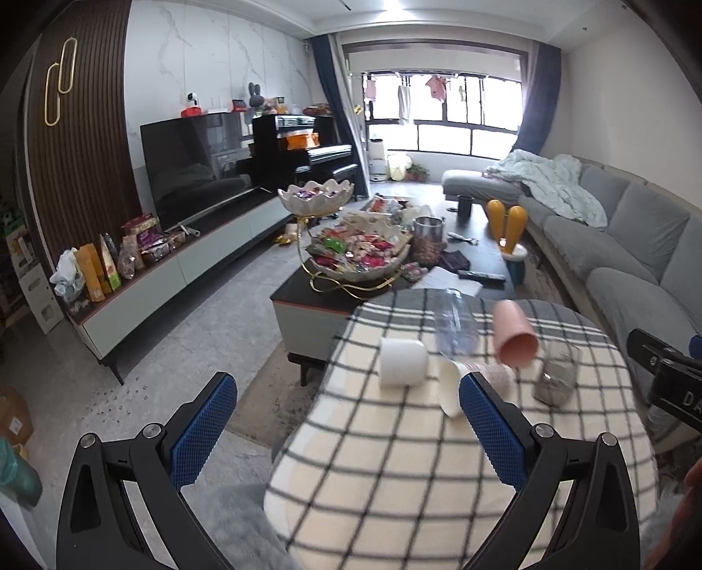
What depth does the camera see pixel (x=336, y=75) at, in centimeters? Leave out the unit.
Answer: 244.6
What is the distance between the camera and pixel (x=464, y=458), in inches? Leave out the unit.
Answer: 10.3
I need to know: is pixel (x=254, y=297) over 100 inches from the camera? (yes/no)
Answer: No.
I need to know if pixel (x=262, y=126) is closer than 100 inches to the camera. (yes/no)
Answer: Yes.
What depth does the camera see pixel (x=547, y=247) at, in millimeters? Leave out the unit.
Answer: 1362
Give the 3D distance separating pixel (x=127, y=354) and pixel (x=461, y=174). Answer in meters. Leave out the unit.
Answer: 3.079
